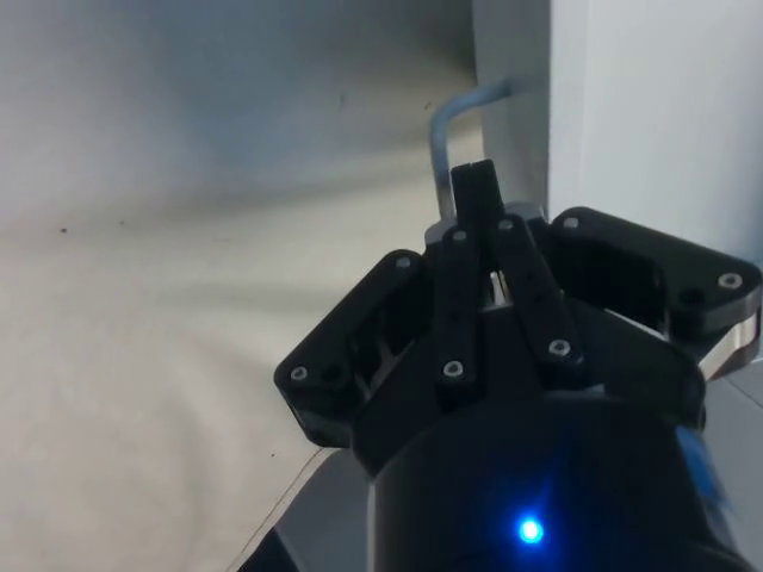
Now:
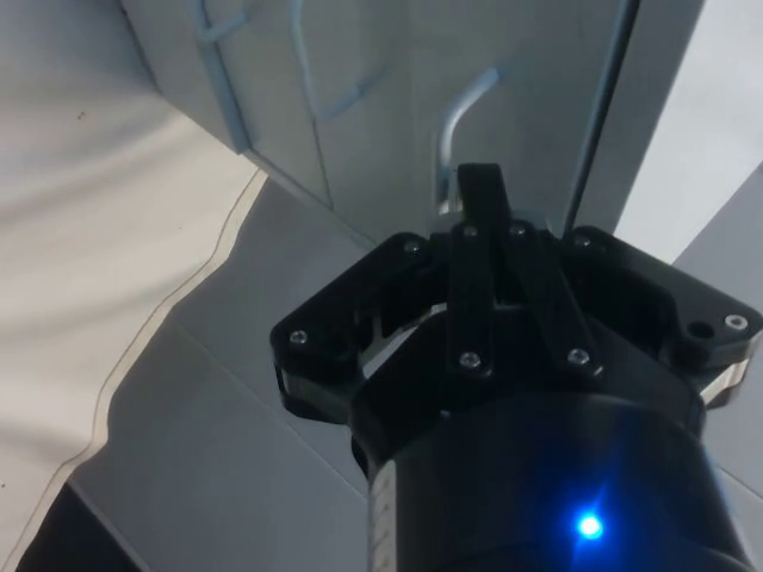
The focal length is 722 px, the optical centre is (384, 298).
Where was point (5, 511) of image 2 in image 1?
[267, 482]
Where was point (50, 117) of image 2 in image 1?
[406, 101]
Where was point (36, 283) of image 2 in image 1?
[353, 256]
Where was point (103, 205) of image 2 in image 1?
[420, 194]
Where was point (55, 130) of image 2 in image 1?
[406, 114]
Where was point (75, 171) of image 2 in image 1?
[410, 156]
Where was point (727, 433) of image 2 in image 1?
out of view
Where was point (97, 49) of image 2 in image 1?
[455, 44]
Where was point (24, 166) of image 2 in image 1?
[376, 142]
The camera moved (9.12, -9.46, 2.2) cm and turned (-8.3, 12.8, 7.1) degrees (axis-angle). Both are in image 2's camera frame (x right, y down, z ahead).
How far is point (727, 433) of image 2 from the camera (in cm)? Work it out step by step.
Same point in image 1: out of view, so can't triangulate
Depth by eye ~ 100.7 cm
